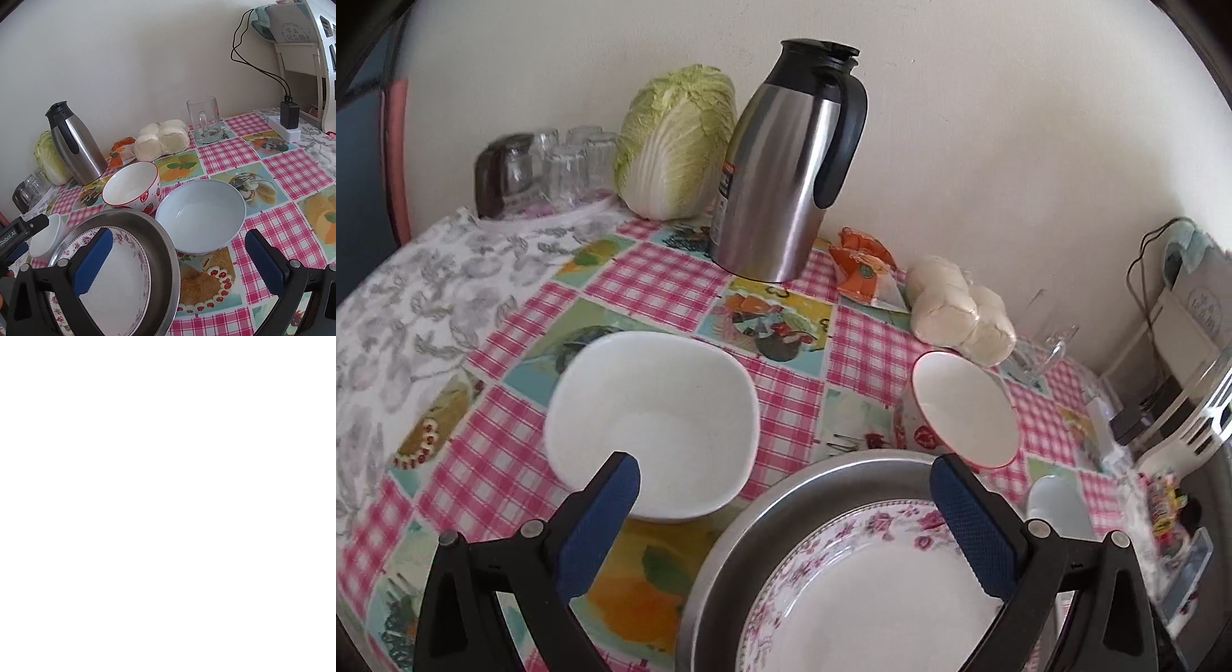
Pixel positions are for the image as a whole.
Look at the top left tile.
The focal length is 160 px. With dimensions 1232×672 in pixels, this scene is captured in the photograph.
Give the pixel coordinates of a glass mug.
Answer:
[204, 119]

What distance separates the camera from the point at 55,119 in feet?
1.073

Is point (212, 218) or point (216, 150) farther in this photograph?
point (216, 150)

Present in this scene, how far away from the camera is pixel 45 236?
26.6 cm

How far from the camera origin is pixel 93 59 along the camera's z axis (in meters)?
0.432

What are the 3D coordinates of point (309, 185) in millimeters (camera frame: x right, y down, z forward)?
(253, 24, 201)

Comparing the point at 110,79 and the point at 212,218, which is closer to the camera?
the point at 212,218

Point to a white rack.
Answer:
(334, 64)

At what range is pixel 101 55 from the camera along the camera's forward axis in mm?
431

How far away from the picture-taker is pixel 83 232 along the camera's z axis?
227 mm

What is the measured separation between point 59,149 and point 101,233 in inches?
17.26

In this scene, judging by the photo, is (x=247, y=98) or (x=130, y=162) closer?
(x=130, y=162)

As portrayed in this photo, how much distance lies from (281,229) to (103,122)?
633 mm

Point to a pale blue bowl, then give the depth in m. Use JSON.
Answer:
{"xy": [200, 214], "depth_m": 0.214}

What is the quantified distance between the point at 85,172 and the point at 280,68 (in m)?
0.823

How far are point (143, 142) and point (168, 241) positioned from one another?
0.286 metres

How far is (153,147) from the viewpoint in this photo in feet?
1.327

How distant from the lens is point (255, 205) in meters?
0.219

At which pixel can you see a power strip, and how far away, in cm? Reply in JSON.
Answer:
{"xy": [289, 135], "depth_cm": 30.4}

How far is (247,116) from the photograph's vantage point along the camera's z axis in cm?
47.0

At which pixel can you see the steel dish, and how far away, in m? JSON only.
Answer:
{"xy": [133, 217], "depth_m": 0.210}

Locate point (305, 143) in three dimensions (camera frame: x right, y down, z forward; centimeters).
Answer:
(34.5, -7.3, 28.6)

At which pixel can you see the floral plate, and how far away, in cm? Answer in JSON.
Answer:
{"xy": [122, 271], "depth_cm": 17.2}
